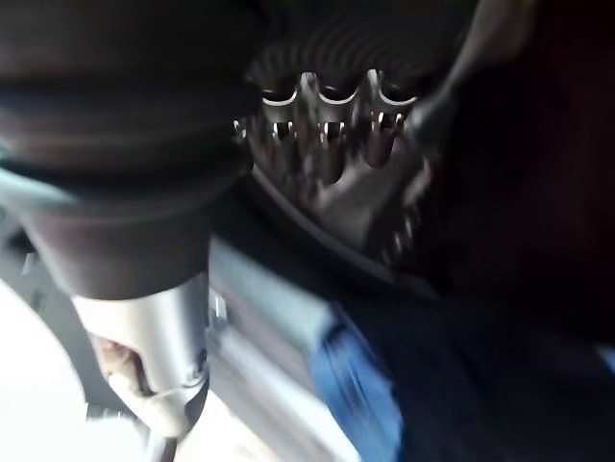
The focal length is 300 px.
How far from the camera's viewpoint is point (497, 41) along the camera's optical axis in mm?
142

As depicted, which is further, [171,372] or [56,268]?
[171,372]

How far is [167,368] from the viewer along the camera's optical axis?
8.9cm

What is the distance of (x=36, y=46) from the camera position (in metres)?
0.04

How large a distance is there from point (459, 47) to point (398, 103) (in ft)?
0.26

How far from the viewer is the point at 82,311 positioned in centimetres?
7.5

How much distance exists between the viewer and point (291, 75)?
0.09m

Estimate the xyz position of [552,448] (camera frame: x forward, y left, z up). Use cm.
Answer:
(9.0, -7.8, -6.1)

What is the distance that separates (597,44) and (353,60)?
135mm

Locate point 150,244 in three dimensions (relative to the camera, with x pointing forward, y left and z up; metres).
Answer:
(0.065, 0.031, 0.000)

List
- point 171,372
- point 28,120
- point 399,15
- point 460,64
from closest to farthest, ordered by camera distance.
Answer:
point 28,120, point 399,15, point 171,372, point 460,64

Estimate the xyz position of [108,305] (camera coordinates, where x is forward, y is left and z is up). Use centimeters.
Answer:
(7.3, 4.4, -1.4)

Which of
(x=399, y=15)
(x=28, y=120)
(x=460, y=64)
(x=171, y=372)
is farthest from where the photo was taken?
(x=460, y=64)

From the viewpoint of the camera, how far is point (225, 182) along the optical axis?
66mm

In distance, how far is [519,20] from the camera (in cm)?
13.3

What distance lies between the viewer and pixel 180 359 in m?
0.09

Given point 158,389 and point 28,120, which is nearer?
point 28,120

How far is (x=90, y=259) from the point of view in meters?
0.06

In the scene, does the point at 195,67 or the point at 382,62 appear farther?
the point at 382,62

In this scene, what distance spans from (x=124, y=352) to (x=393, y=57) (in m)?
0.10

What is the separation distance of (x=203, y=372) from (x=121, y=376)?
0.02 metres

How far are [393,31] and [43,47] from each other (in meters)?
0.07

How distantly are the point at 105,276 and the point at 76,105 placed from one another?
3.8cm
